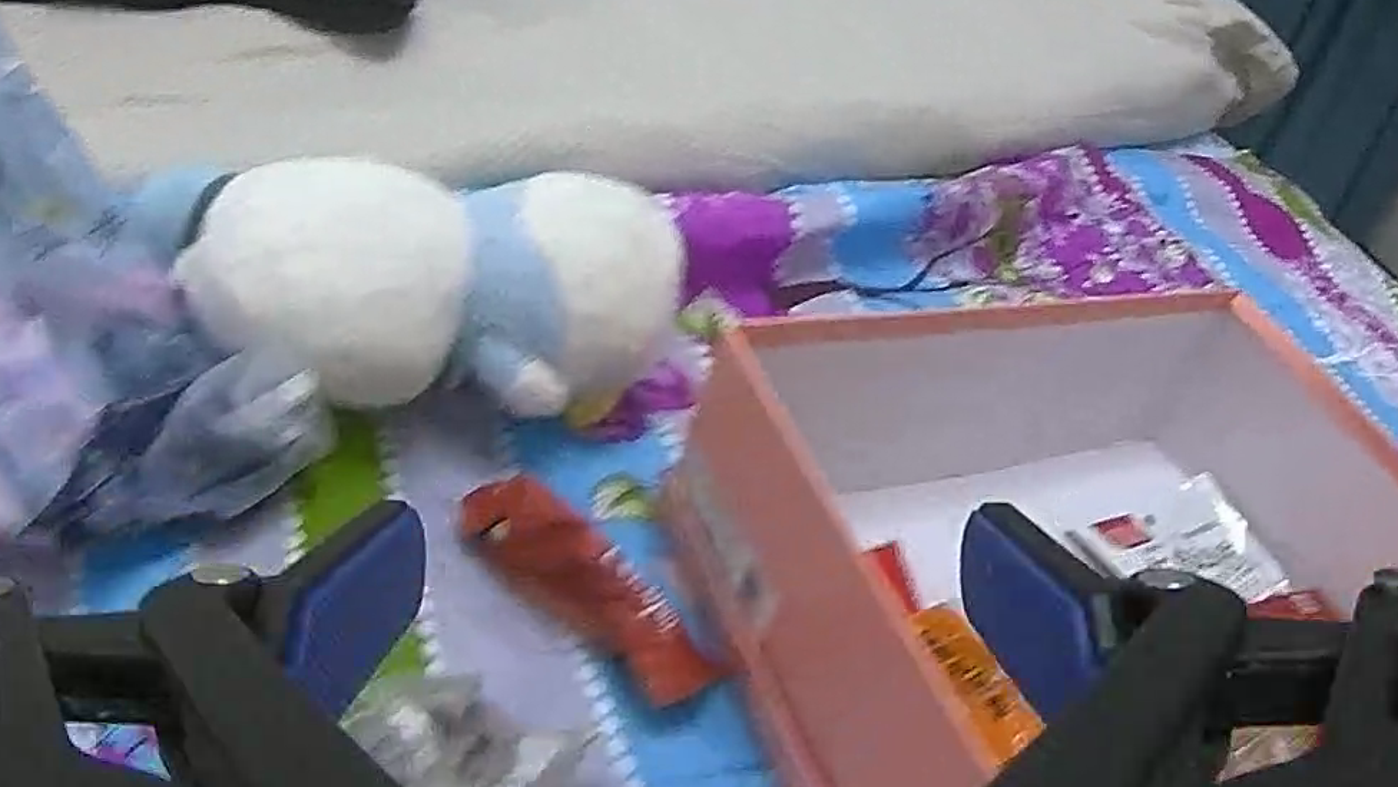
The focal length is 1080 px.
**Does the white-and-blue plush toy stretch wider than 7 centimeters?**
Yep.

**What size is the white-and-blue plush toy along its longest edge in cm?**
~23.4 centimeters.

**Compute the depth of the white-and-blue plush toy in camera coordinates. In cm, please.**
~47.6 centimeters.

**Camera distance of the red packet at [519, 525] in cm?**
~42.8 centimeters.

